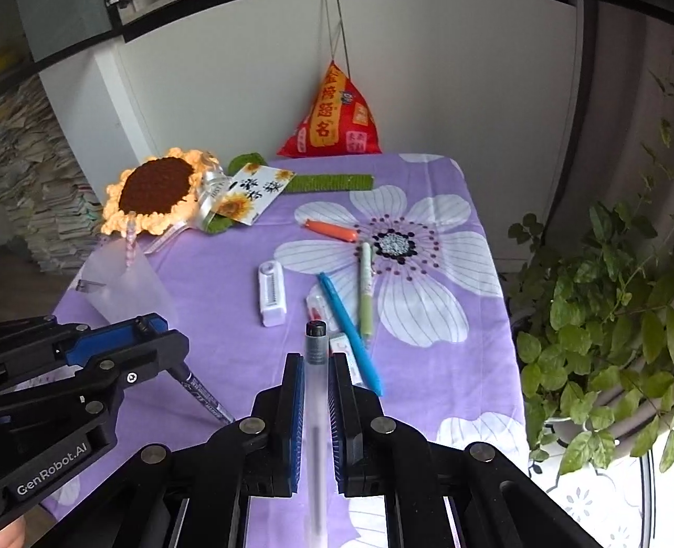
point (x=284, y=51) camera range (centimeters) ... 54.3
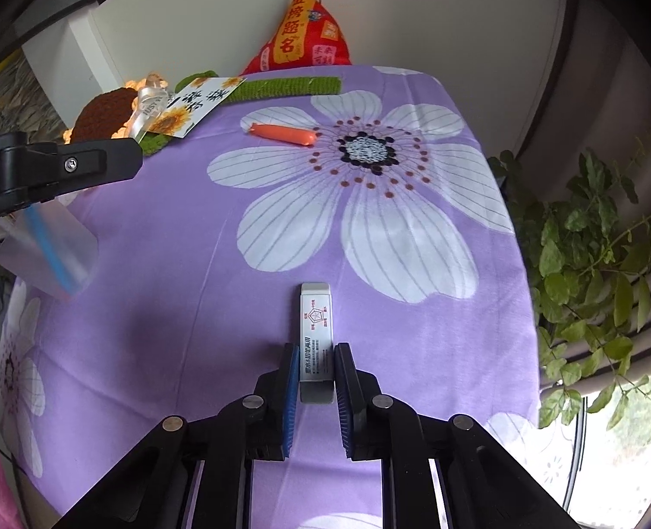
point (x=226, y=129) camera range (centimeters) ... 23.6
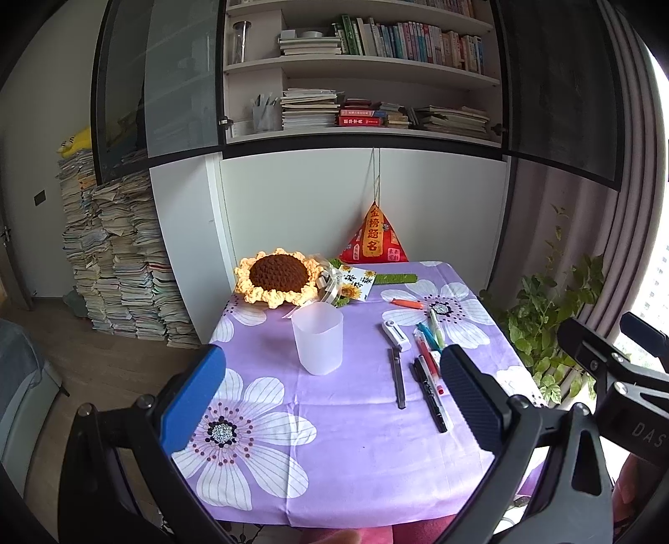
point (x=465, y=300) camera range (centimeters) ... 54.3
